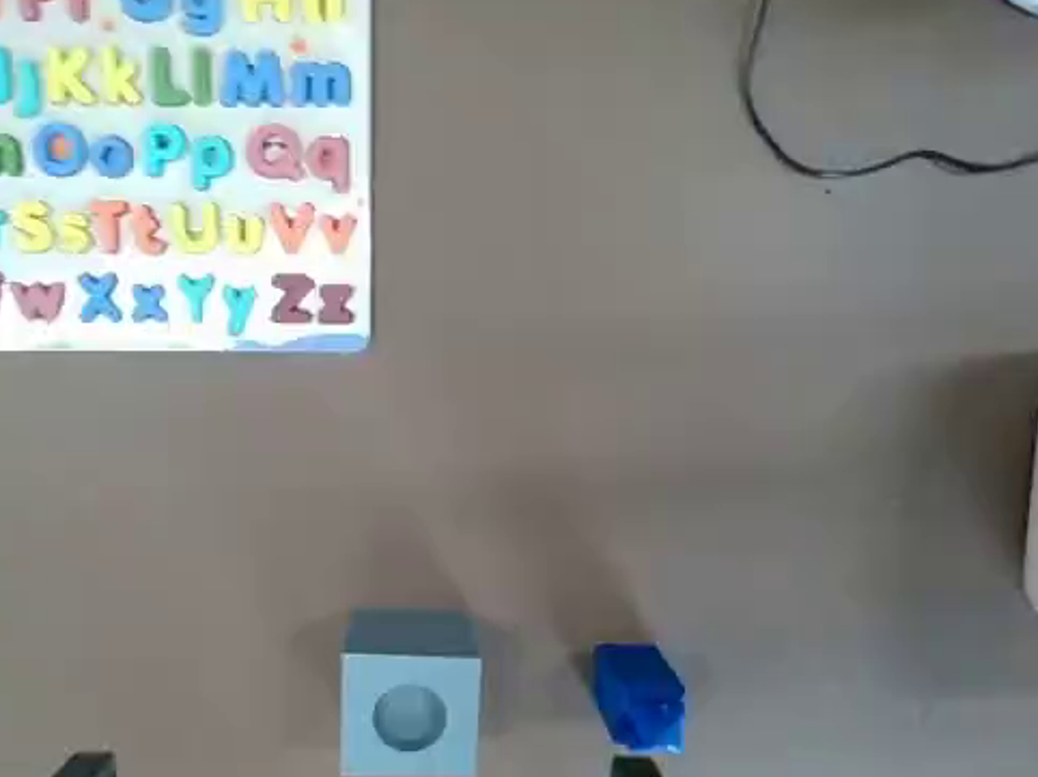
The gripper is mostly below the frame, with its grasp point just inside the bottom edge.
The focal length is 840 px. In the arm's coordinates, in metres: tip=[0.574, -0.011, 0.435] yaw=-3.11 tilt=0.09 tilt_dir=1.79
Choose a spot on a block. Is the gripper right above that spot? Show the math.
Block: pixel (412, 664)
Spot straight below the gripper: (401, 438)
Gap right in the picture ≈ 0.007 m
Gap up in the picture ≈ -0.137 m
Picture right, in the arm's axes = (cos(yaw), sin(yaw)) = (cos(-3.11), sin(-3.11)) = (-1.000, -0.032)
Picture up, in the arm's axes = (-sin(yaw), cos(yaw)) = (0.032, -1.000)
Move = gap right · picture right + gap up · picture up = 0.007 · (-1.000, -0.032) + (-0.137) · (0.032, -1.000) = (-0.011, 0.137) m
Target = tip + move = (0.574, -0.011) + (-0.011, 0.137) = (0.563, 0.126) m
Length of the move = √((-0.011)² + 0.137²) = 0.137 m
Lined up (within 0.02 m)? 0.137 ≥ 0.02, so no
